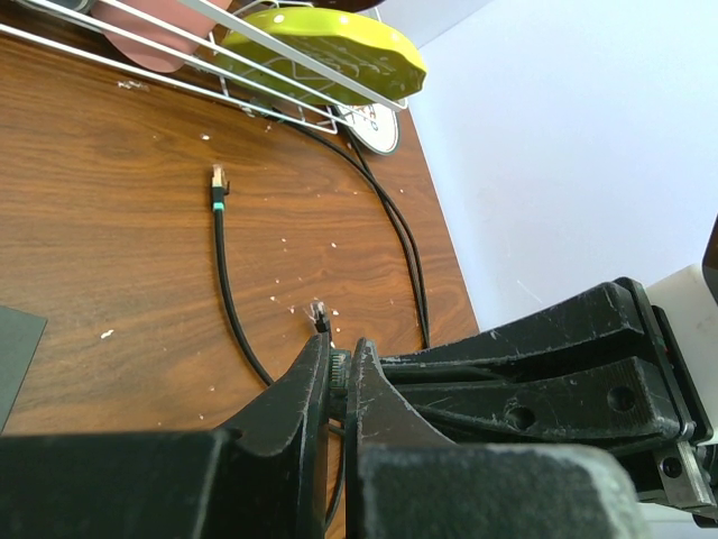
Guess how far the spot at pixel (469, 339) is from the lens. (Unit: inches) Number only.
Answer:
7.0
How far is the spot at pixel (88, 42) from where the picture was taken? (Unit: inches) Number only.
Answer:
13.0
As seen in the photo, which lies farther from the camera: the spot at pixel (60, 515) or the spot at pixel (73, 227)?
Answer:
spot at pixel (73, 227)
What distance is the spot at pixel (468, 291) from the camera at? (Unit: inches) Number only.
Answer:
34.4
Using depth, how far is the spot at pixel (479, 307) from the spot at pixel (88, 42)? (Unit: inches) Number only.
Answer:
28.8
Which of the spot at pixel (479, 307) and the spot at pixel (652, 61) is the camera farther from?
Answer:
spot at pixel (479, 307)
